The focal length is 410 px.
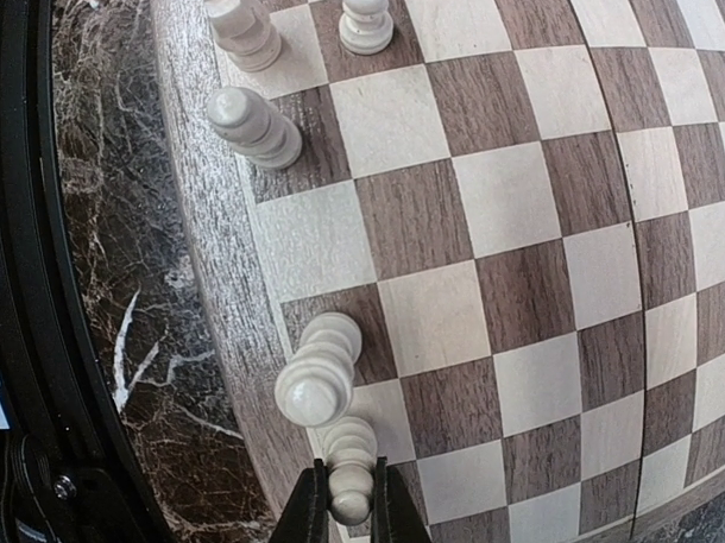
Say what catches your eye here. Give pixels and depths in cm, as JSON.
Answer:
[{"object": "cream pawn", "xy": [351, 461], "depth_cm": 9.1}, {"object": "board", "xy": [502, 194], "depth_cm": 11.5}]

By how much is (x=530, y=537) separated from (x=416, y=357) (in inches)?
3.68

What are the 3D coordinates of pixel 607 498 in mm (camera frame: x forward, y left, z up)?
(125, -99, -90)

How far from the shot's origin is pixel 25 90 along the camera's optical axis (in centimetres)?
13.7

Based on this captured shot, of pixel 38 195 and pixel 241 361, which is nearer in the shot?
pixel 241 361

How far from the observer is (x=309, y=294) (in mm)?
120

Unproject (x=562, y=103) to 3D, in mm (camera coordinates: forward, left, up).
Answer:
(112, -64, 53)

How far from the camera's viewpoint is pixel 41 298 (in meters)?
0.15

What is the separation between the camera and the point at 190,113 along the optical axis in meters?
0.12

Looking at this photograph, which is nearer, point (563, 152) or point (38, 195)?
point (563, 152)

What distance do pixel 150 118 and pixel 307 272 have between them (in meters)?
0.09

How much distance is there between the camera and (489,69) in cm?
11.1

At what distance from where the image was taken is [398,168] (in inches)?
4.54

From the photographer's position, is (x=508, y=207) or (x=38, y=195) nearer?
(x=508, y=207)

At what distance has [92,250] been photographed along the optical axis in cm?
14.4

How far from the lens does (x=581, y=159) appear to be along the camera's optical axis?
4.47 inches

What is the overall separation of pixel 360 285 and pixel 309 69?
6.7 cm

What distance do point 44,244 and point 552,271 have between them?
0.670 ft
